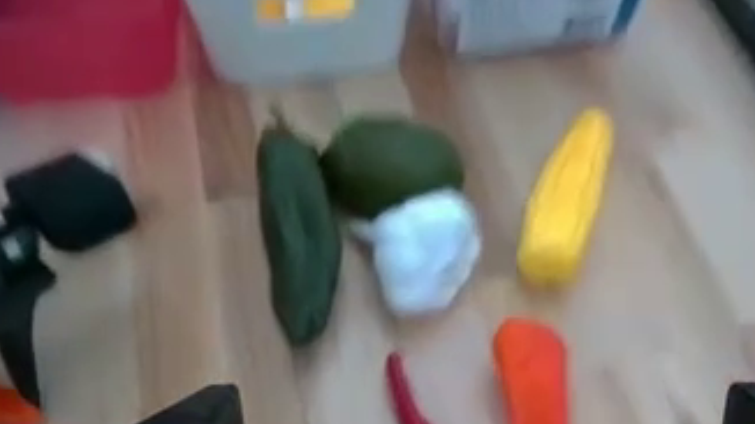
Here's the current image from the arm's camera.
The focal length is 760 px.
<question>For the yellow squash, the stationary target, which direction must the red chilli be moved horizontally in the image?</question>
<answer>right</answer>
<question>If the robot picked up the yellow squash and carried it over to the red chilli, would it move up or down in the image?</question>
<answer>down</answer>
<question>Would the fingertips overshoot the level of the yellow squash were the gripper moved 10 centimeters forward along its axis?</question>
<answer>no</answer>
